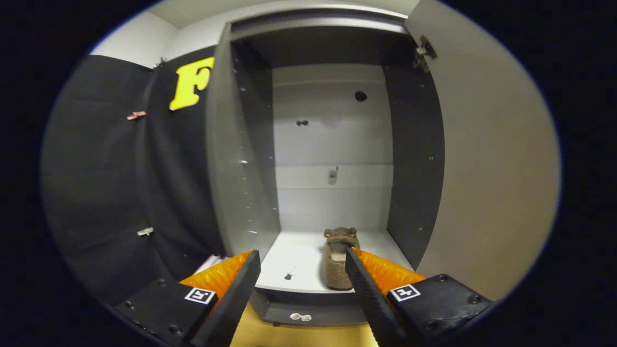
- pixel of the pale cabinet floor panel: column 298, row 260
- camera depth of the light back panel (inches): 20.6
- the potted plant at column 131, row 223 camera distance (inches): No potted plant visible.
- small square black-and-white marker tag pixel: column 200, row 295
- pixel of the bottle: No bottle in this image.
- the point at column 275, row 49 observed depth (inches): 15.2
